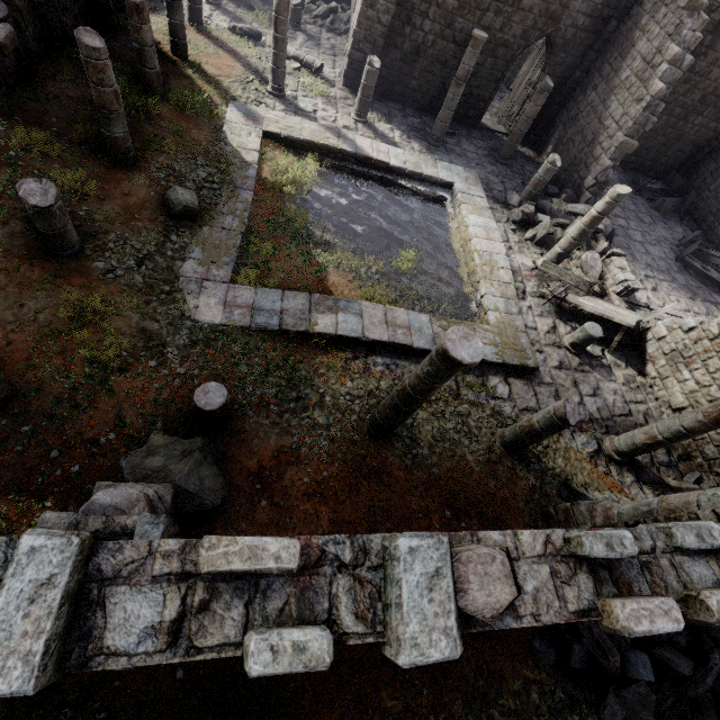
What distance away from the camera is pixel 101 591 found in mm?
2363

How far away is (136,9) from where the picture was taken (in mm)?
9422

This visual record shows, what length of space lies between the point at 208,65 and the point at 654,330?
733 inches

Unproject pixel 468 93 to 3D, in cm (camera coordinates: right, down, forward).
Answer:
(515, -1261, 1706)

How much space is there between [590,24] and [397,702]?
23251 millimetres

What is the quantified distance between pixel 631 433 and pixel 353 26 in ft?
59.0

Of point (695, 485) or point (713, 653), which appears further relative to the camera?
point (695, 485)

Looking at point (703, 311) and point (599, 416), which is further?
point (703, 311)

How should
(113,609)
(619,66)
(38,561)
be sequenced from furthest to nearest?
(619,66) > (113,609) > (38,561)

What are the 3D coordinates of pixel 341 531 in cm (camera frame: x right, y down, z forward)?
(-35, 319, 670)

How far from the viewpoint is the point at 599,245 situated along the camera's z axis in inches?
555

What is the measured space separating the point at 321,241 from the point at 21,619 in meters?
10.4

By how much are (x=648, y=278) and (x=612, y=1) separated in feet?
36.5

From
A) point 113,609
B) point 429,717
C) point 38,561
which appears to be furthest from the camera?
point 429,717

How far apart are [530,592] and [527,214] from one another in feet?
46.7

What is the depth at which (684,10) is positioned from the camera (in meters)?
12.2

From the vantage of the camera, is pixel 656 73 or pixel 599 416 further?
pixel 656 73

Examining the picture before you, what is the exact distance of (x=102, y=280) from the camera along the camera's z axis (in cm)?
775

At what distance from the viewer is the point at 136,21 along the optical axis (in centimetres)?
962

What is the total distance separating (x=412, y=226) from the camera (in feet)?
42.8

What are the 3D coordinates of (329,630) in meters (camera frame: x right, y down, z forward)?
(-0.21, 1.82, 2.43)

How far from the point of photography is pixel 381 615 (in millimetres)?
2691

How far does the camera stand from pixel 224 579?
2559mm
